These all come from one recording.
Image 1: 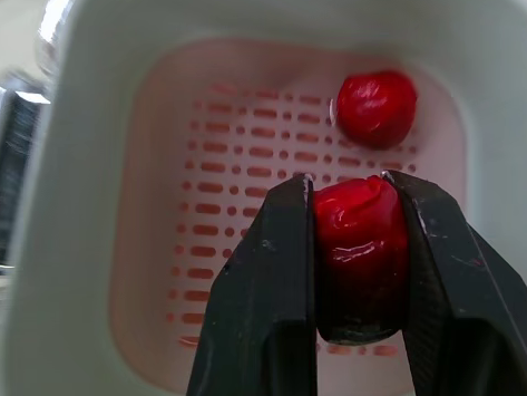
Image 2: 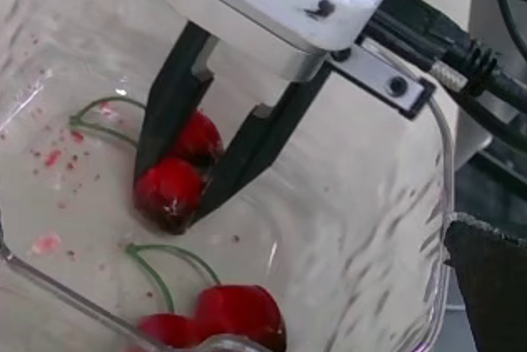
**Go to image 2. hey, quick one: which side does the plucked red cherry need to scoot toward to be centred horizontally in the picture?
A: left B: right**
B: right

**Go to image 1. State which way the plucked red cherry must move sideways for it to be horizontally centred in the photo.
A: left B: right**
A: left

